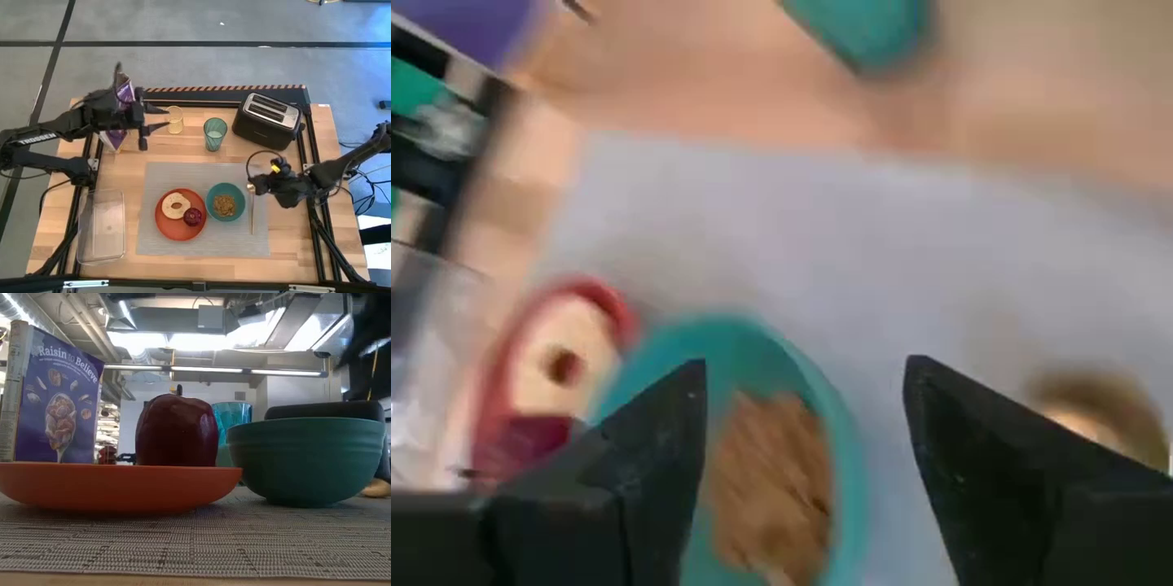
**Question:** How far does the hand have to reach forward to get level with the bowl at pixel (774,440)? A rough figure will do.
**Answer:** Approx. 117 mm.

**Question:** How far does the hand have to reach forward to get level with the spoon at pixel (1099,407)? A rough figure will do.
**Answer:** Approx. 70 mm.

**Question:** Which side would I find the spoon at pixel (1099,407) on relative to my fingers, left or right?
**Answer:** Hmm, right.

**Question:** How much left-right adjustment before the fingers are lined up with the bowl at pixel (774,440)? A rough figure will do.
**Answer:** For the bowl at pixel (774,440): 2 mm left.

